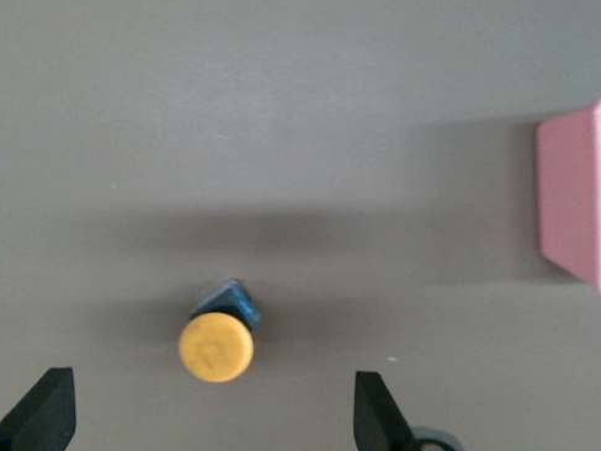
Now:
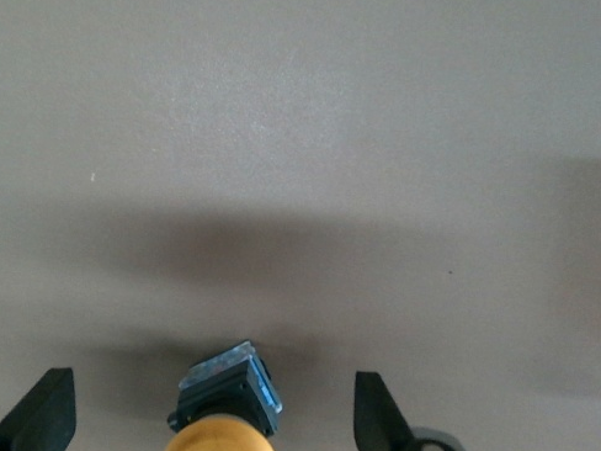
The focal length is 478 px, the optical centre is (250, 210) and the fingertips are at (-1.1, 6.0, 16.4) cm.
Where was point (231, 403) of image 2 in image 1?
[221, 309]
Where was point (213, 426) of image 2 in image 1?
[208, 318]
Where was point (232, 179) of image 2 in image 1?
[206, 173]
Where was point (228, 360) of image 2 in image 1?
[219, 291]
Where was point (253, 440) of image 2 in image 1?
[233, 325]
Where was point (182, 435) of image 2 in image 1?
[190, 324]
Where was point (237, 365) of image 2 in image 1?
[224, 292]
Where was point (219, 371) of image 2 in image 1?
[214, 297]
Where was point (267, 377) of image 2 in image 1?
[247, 299]
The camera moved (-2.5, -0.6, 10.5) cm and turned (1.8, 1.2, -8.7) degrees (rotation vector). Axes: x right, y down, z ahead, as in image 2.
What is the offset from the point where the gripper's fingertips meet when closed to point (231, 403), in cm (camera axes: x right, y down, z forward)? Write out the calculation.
Match in image 1: (221, 309)
Lens distortion: small
Corrected for the turn = (221, 309) rotated by (-1.8, -1.2, 8.7) degrees = (195, 319)
Disparity in y = 319 - 403 = -84 px
Pixels from centre = 319 - 210 = 109 px
Depth = (focal length * move down - pixels from centre * move ahead) / disparity = (478 * (-0.6) - 109 * 10.5) / (-84) = (-286.8 - 1144.5) / (-84) = -1431.3 / (-84) = 17.0 cm
Right of the camera = (x - centre x) * depth / focal length = (231 - 250) * 17.0 / 478 = -0.7 cm
Down from the camera = (y - centre y) * depth / focal length = (403 - 210) * 17.0 / 478 = 6.9 cm
Offset = (right, down, depth) - fingertips = (-0.7, 6.9, 17.0) - (-1.1, 6.0, 16.4) = (0.4, 0.9, 0.6) cm
Between the fingers? maybe
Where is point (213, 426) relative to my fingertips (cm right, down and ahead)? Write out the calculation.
Match in image 1: (208, 318)
Lens distortion: small
Corrected for the turn = (208, 318) rotated by (-1.8, -1.2, 8.7) degrees = (180, 326)
Disparity in y = 326 - 426 = -100 px
Pixels from centre = 326 - 210 = 116 px
Depth = (focal length * move down - pixels from centre * move ahead) / disparity = (478 * (-0.6) - 116 * 10.5) / (-100) = (-286.8 - 1218) / (-100) = -1504.8 / (-100) = 15.0 cm
Right of the camera = (x - centre x) * depth / focal length = (213 - 250) * 15.0 / 478 = -1.2 cm
Down from the camera = (y - centre y) * depth / focal length = (426 - 210) * 15.0 / 478 = 6.8 cm
Offset = (right, down, depth) - fingertips = (-1.2, 6.8, 15.0) - (-1.1, 6.0, 16.4) = (-0.1, 0.8, -1.4) cm
Between the fingers? yes
